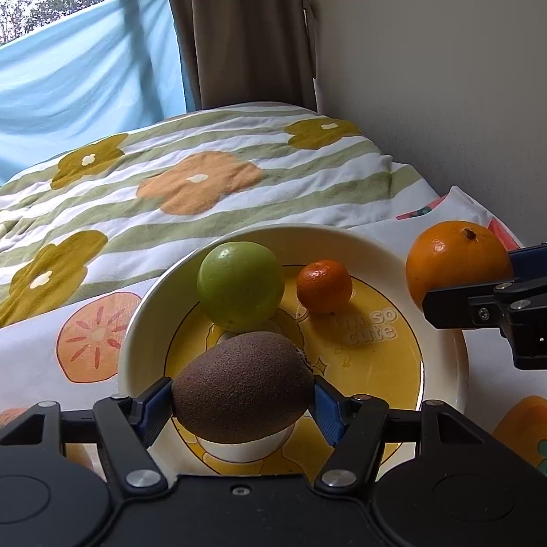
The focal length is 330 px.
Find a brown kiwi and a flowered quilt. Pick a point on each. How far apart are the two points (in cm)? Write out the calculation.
Brown kiwi: pixel (247, 387), depth ≈ 12.5 cm
Flowered quilt: pixel (97, 219), depth ≈ 67.1 cm
Difference in the image plane ≈ 39.5 cm
Depth difference = 67.1 − 12.5 = 54.6 cm
Straight-line distance = √(difference in the image plane² + depth difference²) = √(39.5² + 54.6²) = 67.4 cm
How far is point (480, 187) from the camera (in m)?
0.623
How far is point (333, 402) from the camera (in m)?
0.106
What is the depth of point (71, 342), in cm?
23.7
